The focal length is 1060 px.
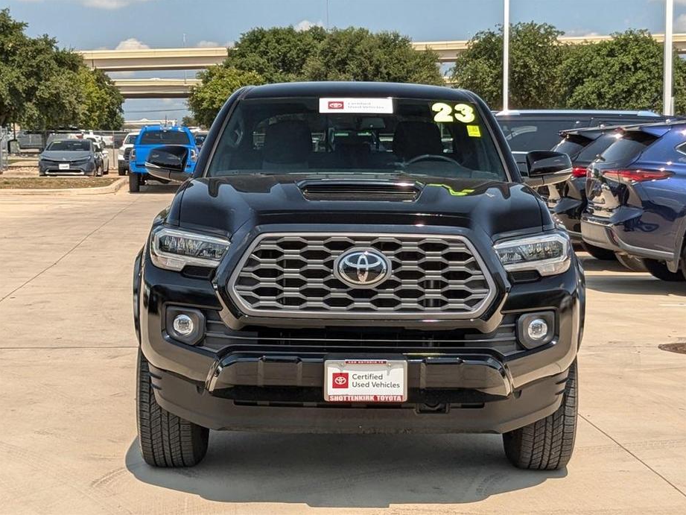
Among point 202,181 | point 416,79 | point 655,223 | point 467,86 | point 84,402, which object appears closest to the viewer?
point 202,181

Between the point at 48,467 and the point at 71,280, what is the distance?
262 inches

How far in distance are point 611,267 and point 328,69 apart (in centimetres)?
5634

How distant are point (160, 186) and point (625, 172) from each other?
2422 cm

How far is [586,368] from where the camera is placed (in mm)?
7121

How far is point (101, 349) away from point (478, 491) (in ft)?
12.9

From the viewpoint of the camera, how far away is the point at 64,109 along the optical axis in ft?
143

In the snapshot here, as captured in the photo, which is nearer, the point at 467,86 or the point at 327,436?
the point at 327,436

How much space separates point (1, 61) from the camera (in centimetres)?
4265

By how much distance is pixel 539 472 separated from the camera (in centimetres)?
491

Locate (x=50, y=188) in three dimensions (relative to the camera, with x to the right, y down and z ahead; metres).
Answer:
(-7.79, -1.84, 28.14)

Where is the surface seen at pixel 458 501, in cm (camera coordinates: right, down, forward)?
(49, 104, 451)

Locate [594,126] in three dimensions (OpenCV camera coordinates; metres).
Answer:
(3.70, -1.93, 15.54)

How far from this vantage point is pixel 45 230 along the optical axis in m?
17.3

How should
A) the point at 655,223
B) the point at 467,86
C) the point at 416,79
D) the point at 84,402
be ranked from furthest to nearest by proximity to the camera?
1. the point at 416,79
2. the point at 467,86
3. the point at 655,223
4. the point at 84,402

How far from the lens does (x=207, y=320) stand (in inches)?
166

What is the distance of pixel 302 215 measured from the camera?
167 inches

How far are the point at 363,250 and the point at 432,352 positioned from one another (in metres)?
0.49

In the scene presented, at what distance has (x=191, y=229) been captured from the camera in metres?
4.35

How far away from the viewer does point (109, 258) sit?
44.4 feet

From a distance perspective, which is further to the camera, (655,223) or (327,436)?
(655,223)

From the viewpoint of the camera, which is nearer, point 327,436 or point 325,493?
point 325,493

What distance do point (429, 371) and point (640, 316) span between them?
570 cm
